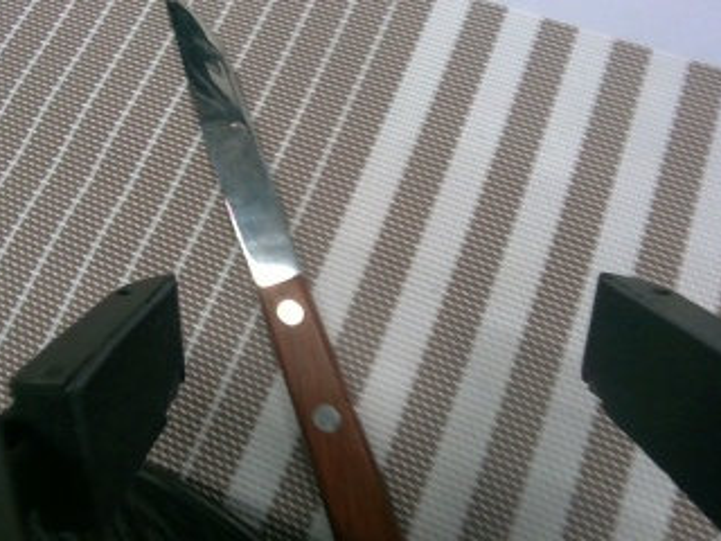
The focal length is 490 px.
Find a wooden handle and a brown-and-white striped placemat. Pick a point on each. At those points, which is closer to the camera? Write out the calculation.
Wooden handle: at (352, 490), depth ~ 11.6 cm
Brown-and-white striped placemat: at (512, 154), depth ~ 14.2 cm
Depths: 11.6 < 14.2
Closer to the camera: wooden handle
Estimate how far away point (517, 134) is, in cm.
14.4
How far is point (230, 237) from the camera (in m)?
0.138
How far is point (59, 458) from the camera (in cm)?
6.2
